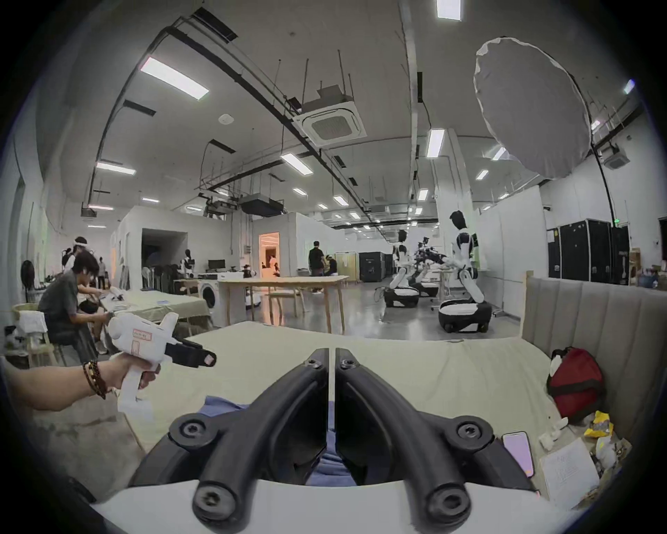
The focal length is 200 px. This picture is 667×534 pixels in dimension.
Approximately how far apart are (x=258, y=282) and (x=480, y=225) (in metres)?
3.983

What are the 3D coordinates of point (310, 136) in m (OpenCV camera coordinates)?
(-0.424, -2.420, 3.110)

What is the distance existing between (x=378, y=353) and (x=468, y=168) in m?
8.601

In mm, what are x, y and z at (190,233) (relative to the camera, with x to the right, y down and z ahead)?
(-5369, -1266, 6049)

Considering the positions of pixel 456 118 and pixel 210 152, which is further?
pixel 210 152

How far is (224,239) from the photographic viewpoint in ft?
24.382

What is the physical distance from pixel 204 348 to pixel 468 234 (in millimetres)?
2737

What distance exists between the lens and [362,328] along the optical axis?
279.2 centimetres

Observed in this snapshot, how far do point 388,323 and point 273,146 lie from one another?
21.482 feet

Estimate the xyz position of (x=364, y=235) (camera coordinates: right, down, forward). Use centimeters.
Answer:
(139.7, -143.6, 867.0)

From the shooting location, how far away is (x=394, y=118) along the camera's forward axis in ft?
14.765

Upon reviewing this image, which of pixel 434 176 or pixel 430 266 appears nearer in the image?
pixel 430 266

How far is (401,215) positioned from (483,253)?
5.976 meters

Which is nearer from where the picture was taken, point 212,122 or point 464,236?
point 464,236

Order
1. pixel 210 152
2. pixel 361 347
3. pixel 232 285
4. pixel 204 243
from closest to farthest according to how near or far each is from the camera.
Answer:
1. pixel 361 347
2. pixel 232 285
3. pixel 210 152
4. pixel 204 243

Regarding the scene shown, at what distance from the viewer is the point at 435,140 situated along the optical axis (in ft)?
10.635

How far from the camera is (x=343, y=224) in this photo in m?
9.016

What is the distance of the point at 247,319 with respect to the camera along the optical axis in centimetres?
322.1

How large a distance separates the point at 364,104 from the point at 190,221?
7.070m

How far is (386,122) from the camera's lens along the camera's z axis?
4.756 metres

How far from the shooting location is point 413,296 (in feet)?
11.927

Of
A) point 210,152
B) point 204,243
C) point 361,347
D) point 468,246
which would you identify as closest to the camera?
point 361,347

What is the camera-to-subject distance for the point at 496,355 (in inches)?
25.62
